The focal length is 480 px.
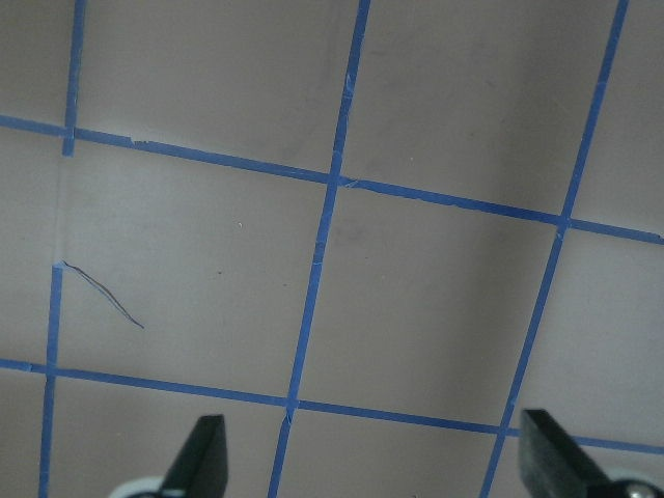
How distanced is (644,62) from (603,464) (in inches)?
17.18

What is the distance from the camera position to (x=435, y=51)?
1.448 ft

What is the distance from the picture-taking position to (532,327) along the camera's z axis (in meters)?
0.509

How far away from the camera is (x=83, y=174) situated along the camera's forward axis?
446mm

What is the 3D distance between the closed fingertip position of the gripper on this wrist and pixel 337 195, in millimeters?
324

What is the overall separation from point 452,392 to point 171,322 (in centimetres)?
30.4

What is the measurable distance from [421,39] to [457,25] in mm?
34

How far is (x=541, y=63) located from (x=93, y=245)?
1.494 ft

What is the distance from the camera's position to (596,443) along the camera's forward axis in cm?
54.6

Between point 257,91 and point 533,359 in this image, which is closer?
point 257,91

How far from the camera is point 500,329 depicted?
507mm

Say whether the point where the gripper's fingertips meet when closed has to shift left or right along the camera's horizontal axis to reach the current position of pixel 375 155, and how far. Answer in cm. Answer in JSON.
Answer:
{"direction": "right", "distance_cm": 2.7}

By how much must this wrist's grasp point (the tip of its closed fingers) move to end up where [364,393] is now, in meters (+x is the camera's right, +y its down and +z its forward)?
(0.021, 0.096, 0.353)

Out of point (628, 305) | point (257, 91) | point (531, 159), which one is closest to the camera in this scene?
point (257, 91)

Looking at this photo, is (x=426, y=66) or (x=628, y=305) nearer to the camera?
(x=426, y=66)

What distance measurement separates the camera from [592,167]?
1.558 ft

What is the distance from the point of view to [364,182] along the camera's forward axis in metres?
0.464

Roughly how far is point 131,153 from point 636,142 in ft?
1.590

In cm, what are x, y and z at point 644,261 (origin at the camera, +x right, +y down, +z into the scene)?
(32.3, 1.3, 50.1)

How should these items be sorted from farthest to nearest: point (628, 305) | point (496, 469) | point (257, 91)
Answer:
point (496, 469), point (628, 305), point (257, 91)

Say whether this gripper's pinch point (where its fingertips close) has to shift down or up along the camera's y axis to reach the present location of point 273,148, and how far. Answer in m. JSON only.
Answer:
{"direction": "up", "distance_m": 0.151}

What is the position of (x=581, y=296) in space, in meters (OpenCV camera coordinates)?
(0.259, 0.049, 0.505)

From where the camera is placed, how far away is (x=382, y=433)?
20.67 inches

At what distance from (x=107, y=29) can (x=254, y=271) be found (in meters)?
0.251

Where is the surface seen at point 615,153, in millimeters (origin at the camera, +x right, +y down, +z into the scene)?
(277, -94, 473)

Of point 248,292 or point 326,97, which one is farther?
point 248,292

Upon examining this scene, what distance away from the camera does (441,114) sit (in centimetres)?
45.4
